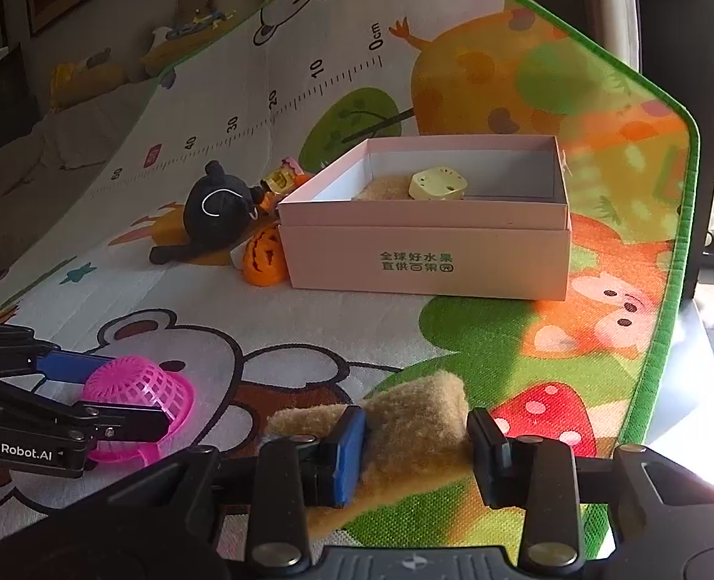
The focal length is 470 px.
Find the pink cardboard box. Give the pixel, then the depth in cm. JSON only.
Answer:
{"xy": [432, 247], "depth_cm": 29.7}

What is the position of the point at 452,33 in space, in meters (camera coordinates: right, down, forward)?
(0.116, -0.340, 0.541)

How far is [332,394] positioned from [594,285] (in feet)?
0.65

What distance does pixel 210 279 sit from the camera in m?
0.40

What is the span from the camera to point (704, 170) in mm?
900

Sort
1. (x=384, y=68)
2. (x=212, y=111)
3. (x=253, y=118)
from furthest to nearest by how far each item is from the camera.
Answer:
(x=212, y=111) > (x=253, y=118) > (x=384, y=68)

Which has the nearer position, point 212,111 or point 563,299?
point 563,299

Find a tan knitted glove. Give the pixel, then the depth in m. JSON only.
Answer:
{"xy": [413, 426], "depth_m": 0.117}

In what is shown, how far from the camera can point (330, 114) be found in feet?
2.09

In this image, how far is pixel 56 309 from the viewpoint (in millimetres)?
390

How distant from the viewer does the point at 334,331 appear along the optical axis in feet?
0.99

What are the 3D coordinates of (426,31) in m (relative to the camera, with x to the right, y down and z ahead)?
(0.084, -0.351, 0.559)

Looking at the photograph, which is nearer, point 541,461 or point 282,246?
point 541,461

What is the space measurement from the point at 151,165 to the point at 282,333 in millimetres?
678

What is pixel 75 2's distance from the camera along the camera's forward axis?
164.7cm

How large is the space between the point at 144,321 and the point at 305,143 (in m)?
0.40

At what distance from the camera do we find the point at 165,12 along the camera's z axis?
59.72 inches

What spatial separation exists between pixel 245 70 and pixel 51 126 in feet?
5.51

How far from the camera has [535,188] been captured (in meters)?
0.44

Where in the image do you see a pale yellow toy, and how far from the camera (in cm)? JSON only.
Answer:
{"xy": [438, 184], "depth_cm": 43.5}
